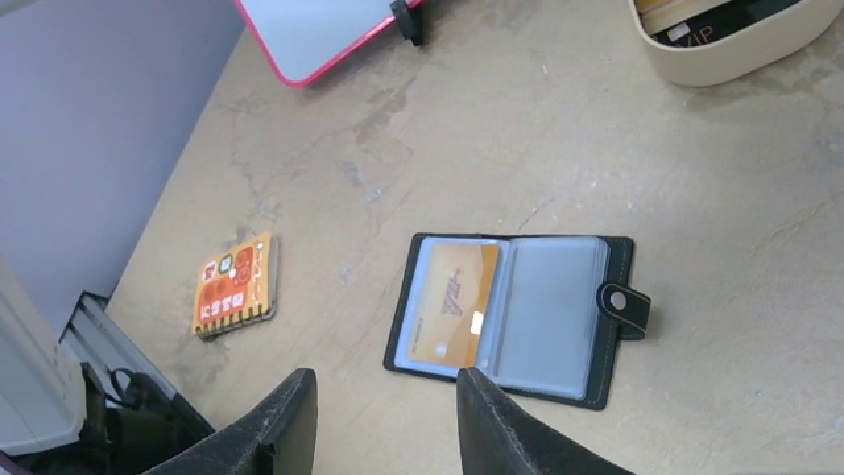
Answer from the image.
Query: Which half of the picture (right or left) would you mask so that the part of the card holder near (616, 321) disappears?
(A) right
(B) left
Result: (A)
Query: If the image is split into two equal columns numbered 0 and 1 from the left, which holds the card holder near (616, 321), column 1 or column 0?
(A) column 1
(B) column 0
Result: (A)
